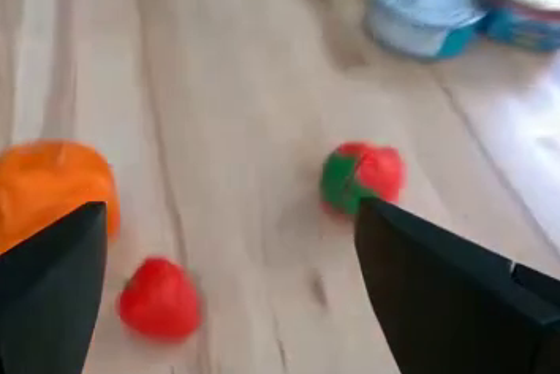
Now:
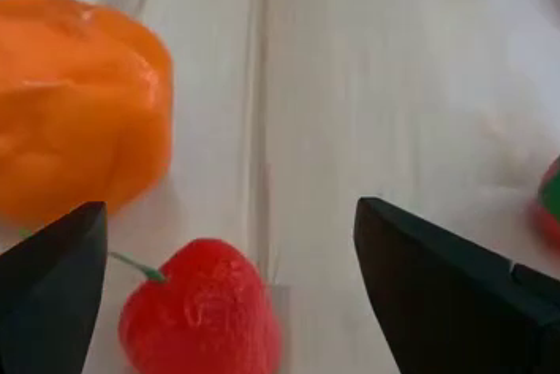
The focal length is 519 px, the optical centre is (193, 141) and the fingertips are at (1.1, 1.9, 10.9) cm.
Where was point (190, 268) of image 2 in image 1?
[146, 275]
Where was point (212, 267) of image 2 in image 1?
[158, 271]
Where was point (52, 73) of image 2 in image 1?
[55, 197]
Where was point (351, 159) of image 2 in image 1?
[222, 187]
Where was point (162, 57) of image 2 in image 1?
[105, 167]
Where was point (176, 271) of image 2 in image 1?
[139, 278]
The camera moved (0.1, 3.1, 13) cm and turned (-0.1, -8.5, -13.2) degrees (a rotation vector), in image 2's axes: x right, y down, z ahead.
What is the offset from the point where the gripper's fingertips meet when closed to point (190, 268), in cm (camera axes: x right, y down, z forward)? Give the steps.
In image 1: (146, 275)
Lens distortion: small
Without the rotation = (146, 275) rotated by (0.1, 8.5, 13.2) degrees = (193, 268)
Disparity in x = 193 - 190 = 3 px, too small to triangulate
Depth by eye ≈ 12.7 cm
Right of the camera = (x - centre x) · depth / focal length = (190 - 193) · 12.7 / 519 = -0.1 cm
Down from the camera = (y - centre y) · depth / focal length = (268 - 141) · 12.7 / 519 = 3.1 cm
From the fingertips = (right, down, depth) - fingertips = (-0.1, 3.1, 12.7) - (1.1, 1.9, 10.9) = (-1.2, 1.2, 1.8) cm
Between the fingers? no
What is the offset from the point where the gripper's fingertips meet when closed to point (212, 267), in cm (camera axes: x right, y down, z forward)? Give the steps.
In image 1: (158, 271)
Lens distortion: small
Without the rotation = (158, 271) rotated by (0.1, 8.5, 13.2) degrees = (206, 267)
Disparity in x = 206 - 212 = -6 px, too small to triangulate
Depth by eye ≈ 12.7 cm
Right of the camera = (x - centre x) · depth / focal length = (212 - 193) · 12.7 / 519 = 0.5 cm
Down from the camera = (y - centre y) · depth / focal length = (267 - 141) · 12.7 / 519 = 3.1 cm
From the fingertips = (right, down, depth) - fingertips = (0.5, 3.1, 12.7) - (1.1, 1.9, 10.9) = (-0.6, 1.2, 1.8) cm
Between the fingers? maybe
